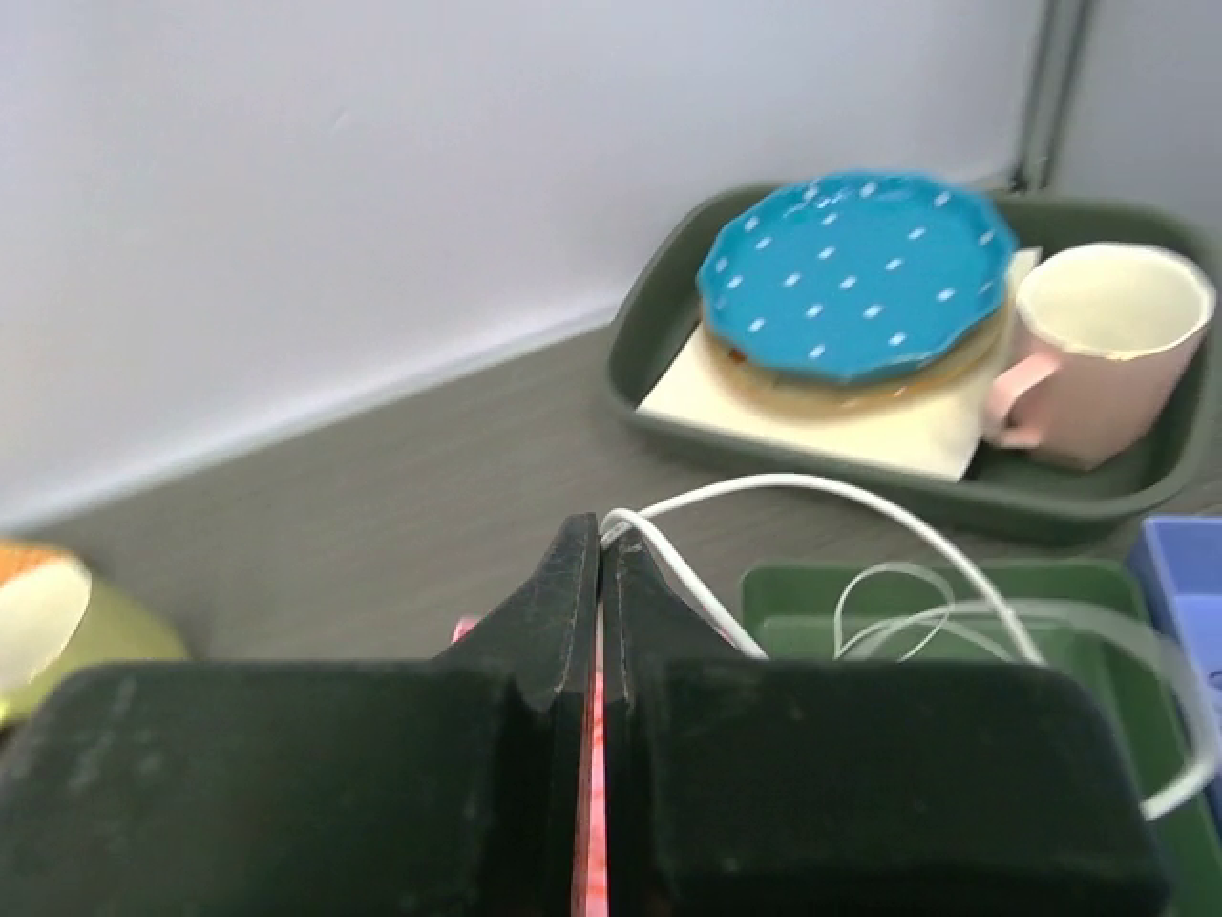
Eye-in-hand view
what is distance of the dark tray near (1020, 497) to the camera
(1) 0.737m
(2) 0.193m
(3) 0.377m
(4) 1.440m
3

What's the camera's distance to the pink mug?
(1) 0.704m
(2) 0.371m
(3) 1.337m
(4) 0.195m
2

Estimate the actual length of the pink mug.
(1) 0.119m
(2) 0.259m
1

